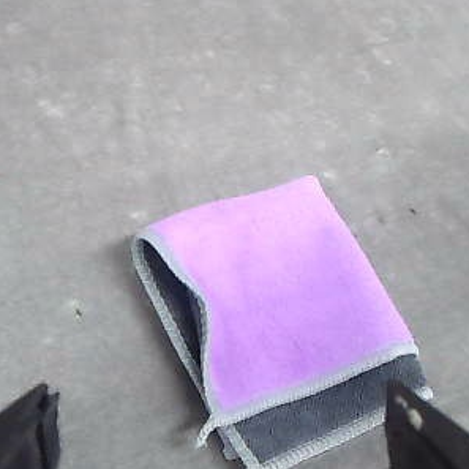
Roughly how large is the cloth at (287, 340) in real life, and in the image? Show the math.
Real size: about 13.5 cm
Endpoints: (236, 198), (327, 447)
Size in the image = sqrt((327 - 236)^2 + (447 - 198)^2) = 265 px
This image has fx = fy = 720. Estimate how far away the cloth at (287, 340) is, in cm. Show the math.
Depth = focal length * real size / size in the image = 720 * 13.5 / 265 = 36.7 cm
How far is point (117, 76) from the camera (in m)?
0.462
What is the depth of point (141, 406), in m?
0.338
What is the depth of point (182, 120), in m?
0.452
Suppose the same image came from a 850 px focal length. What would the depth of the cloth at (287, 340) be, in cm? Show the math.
Depth = focal length * real size / size in the image = 850 * 13.5 / 265 = 43.3 cm
